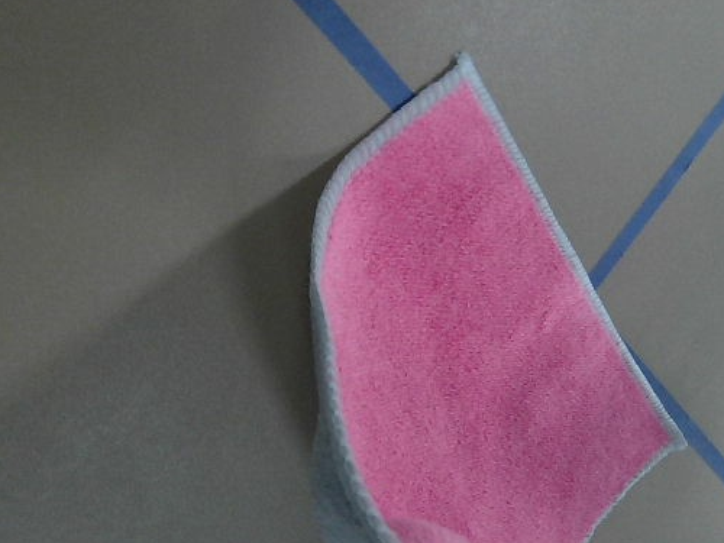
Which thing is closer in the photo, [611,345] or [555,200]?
[555,200]

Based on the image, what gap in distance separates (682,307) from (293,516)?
21.7 cm

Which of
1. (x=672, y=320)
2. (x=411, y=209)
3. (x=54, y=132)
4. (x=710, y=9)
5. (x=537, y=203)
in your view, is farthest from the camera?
(x=672, y=320)

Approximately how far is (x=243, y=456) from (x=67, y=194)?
11.2 centimetres

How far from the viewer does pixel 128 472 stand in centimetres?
23.4

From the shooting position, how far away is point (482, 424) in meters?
0.276

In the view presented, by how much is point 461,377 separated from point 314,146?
4.19 inches

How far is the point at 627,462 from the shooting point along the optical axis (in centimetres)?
33.9

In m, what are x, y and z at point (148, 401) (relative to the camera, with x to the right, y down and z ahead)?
(-0.072, 0.044, 0.230)

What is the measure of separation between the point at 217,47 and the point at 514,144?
11.7cm

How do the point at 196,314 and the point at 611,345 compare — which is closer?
the point at 196,314

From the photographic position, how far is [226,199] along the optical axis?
224mm

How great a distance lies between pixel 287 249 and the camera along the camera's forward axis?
0.777 ft

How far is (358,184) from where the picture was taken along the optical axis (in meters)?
0.236

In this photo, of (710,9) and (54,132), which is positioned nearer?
(54,132)

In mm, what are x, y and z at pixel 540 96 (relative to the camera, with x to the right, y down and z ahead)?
(72, -70, 266)

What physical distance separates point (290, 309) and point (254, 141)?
61mm

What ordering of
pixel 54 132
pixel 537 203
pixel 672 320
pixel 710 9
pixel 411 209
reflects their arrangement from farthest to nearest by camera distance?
pixel 672 320 > pixel 710 9 > pixel 537 203 > pixel 411 209 > pixel 54 132

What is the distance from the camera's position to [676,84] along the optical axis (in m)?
0.296

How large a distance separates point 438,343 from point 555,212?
3.18 inches

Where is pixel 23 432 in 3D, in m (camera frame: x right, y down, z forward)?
(-0.107, 0.051, 0.216)

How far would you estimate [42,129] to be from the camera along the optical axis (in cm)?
19.7

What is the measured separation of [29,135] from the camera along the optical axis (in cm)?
19.6
